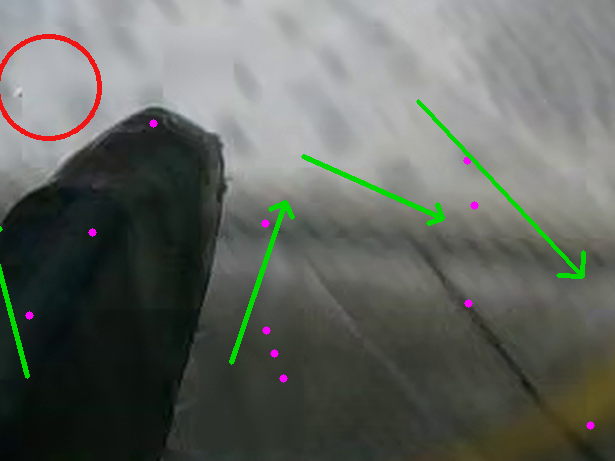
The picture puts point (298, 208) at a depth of 0.195 meters.
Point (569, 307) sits 0.187 meters from the camera.
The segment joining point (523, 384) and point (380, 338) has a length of 0.032 meters.
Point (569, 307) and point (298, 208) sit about 0.061 meters from each other.
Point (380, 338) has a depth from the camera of 0.194 meters.
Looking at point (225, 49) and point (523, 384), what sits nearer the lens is point (523, 384).
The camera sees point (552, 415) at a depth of 0.195 meters.
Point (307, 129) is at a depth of 0.207 meters.
